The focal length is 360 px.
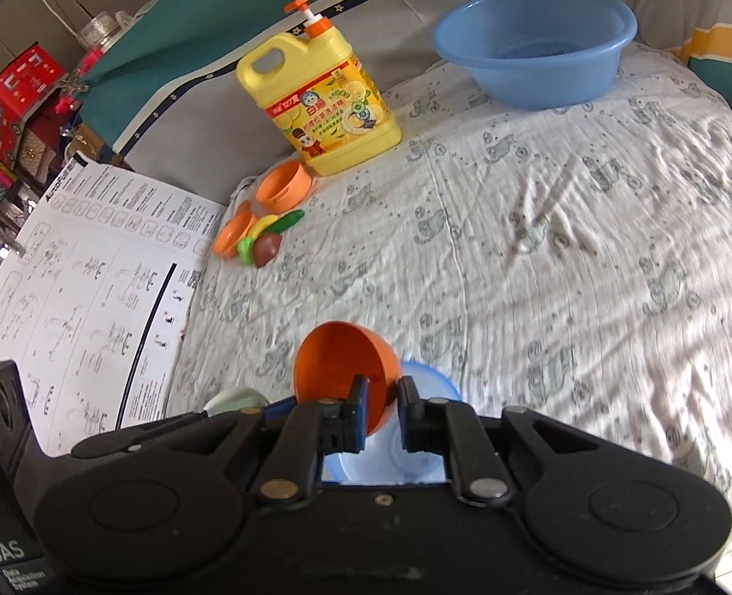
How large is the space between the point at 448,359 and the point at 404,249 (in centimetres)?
13.7

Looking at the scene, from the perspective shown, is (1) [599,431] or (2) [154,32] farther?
(2) [154,32]

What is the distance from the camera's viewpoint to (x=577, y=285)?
24.3cm

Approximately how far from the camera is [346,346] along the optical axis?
0.555 ft

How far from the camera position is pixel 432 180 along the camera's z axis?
1.292ft

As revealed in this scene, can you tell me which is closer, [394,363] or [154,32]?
[394,363]

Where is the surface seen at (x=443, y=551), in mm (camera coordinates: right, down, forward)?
(11, 37, 42)

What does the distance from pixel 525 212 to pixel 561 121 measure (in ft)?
0.49

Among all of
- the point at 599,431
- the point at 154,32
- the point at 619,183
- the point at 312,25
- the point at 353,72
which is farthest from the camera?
the point at 154,32

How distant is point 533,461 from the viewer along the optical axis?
6.3 centimetres

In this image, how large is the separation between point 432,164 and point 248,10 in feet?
1.44

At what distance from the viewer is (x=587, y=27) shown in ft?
1.06

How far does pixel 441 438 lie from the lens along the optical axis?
9.6 cm

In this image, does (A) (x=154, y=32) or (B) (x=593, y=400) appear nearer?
(B) (x=593, y=400)

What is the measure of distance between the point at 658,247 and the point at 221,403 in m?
0.46

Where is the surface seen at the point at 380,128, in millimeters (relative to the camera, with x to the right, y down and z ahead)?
(18, -233, 452)

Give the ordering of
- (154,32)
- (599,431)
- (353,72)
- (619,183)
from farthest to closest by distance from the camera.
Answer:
(154,32), (353,72), (619,183), (599,431)

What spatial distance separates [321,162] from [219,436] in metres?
0.48

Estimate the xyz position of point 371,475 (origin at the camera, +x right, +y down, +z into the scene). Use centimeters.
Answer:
(0.4, 14.0, 25.5)

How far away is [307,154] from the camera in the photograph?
494mm

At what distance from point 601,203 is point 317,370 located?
279 millimetres

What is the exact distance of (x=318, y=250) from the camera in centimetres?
43.9

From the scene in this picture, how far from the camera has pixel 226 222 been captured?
0.64 meters
